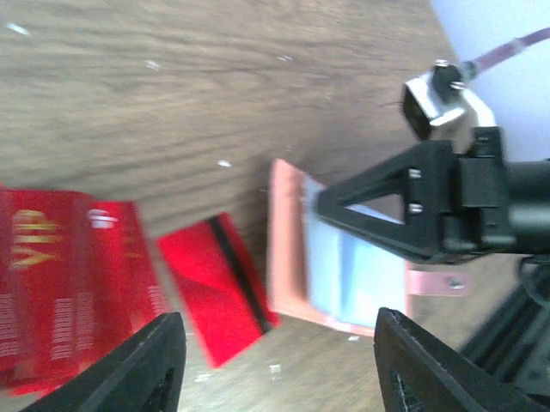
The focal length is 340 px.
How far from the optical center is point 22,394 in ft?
0.496

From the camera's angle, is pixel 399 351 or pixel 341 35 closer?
pixel 399 351

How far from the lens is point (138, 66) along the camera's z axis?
23.0 cm

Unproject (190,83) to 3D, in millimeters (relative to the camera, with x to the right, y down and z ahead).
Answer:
(-65, -93, 247)

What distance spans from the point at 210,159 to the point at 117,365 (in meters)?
0.187

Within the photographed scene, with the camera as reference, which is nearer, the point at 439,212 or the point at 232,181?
the point at 439,212

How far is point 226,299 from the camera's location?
21.3 cm

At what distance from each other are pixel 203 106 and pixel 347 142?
14.0 centimetres

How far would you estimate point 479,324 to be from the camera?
34.1 cm

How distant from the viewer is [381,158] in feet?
1.105

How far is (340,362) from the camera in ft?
0.799

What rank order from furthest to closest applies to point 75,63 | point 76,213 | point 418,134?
1. point 418,134
2. point 75,63
3. point 76,213

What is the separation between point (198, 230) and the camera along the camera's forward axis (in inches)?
8.55

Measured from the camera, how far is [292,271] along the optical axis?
205 mm

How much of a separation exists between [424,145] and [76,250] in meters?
0.200

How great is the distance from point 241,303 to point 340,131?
0.610 feet

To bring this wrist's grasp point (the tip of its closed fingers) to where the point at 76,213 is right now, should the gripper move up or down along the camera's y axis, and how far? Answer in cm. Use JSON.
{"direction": "up", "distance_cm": 3.2}

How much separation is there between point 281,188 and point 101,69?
0.140 metres

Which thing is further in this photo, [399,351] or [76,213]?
[76,213]

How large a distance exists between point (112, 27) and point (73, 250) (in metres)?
0.158

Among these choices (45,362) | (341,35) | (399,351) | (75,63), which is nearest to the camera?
(399,351)

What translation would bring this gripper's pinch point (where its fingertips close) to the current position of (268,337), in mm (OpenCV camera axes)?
(-7, 50, 126)

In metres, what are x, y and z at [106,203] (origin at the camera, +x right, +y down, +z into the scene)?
(-0.095, -0.003, 0.185)

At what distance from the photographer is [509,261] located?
40.5cm

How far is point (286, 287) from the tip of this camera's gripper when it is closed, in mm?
103

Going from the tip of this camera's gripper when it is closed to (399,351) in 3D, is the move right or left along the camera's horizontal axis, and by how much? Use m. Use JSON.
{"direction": "right", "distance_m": 0.028}

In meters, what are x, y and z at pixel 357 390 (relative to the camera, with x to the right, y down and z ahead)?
(0.058, 0.132, 0.244)
